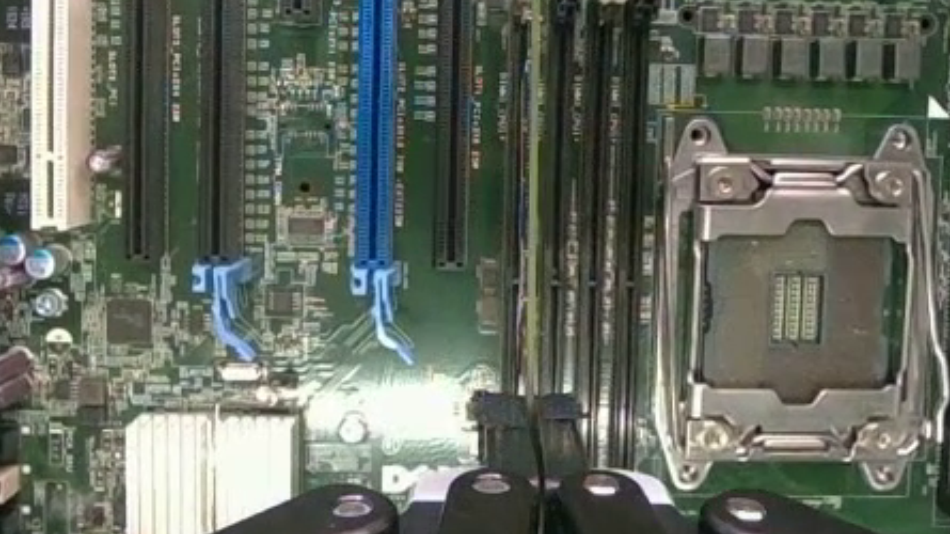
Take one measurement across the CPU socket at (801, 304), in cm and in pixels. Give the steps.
True size ≈ 8.3 cm
Edge pixels: (799, 457), (803, 158)
Size in pixels = √((803 − 799)² + (457 − 158)²) = 299 px
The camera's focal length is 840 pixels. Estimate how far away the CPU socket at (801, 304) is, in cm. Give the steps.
Depth = focal length × true size ÷ size in pixels = 840 × 8.3 ÷ 299 = 23.3 cm
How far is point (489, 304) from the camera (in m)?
0.232
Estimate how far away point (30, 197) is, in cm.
22.3
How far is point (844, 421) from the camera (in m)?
0.231
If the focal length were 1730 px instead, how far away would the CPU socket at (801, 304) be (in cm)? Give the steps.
Depth = focal length × true size ÷ size in pixels = 1730 × 8.3 ÷ 299 = 48.0 cm
